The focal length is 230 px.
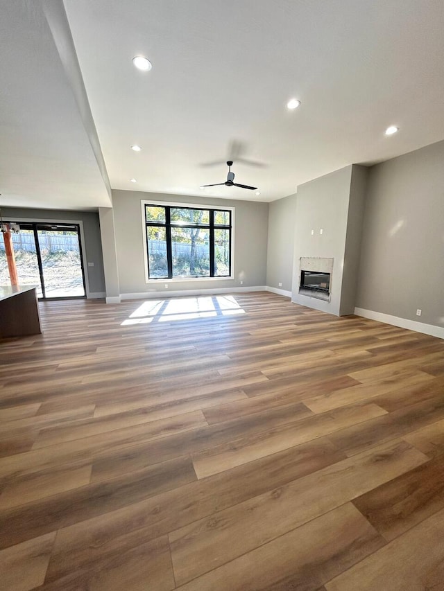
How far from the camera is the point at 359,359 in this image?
2844 millimetres

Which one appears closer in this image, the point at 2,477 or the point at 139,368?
the point at 2,477

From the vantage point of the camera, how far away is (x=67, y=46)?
165 centimetres

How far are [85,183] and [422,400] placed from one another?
5225mm

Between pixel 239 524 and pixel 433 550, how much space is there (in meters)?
0.86

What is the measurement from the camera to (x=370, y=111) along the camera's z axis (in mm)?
2672

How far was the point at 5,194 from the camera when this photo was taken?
449 cm

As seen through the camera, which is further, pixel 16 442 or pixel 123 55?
pixel 123 55

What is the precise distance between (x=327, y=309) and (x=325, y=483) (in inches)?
166

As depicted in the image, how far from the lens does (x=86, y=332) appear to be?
384 centimetres

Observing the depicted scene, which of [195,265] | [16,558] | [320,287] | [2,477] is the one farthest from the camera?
[195,265]

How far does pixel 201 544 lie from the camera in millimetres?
1022

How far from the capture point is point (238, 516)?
1134 mm

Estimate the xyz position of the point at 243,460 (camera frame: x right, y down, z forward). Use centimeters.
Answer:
(14, 105, 146)

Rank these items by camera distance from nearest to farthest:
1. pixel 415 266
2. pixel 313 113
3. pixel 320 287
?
pixel 313 113
pixel 415 266
pixel 320 287

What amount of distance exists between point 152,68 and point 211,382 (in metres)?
3.01

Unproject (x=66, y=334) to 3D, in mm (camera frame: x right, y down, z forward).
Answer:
(-2553, 648, 3758)

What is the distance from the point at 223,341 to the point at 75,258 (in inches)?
218

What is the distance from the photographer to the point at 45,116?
1.96 metres

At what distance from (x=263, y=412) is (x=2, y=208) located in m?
7.75

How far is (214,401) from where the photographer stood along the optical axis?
202 cm

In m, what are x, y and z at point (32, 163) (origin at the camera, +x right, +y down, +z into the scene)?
(-2.47, -1.71, 2.98)

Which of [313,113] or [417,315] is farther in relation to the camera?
[417,315]
